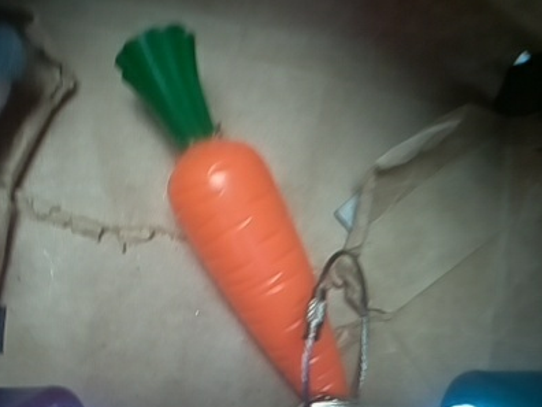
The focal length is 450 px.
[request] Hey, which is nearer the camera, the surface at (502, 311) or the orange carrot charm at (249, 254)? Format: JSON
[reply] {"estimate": "orange carrot charm at (249, 254)"}
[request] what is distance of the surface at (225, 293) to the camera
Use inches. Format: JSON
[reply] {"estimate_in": 4.8}
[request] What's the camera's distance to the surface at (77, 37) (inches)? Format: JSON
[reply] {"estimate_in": 5.5}
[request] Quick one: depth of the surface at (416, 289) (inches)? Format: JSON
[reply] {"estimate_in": 5.7}
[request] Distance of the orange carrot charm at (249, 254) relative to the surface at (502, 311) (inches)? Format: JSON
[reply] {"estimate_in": 3.5}
